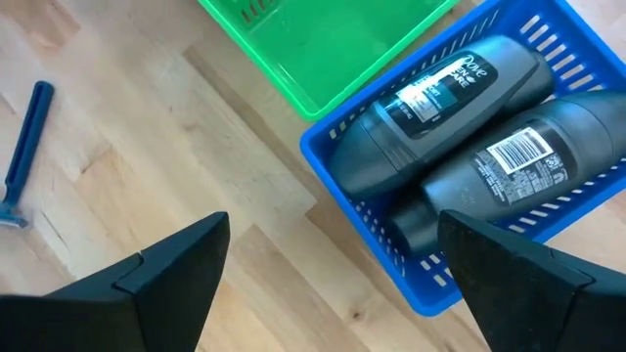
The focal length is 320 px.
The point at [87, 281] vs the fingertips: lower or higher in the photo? Lower
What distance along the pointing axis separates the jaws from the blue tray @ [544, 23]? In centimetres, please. 9 centimetres
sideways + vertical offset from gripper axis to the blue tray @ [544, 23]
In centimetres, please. Right by 11 centimetres and up by 7 centimetres
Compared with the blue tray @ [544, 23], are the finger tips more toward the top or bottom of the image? Bottom
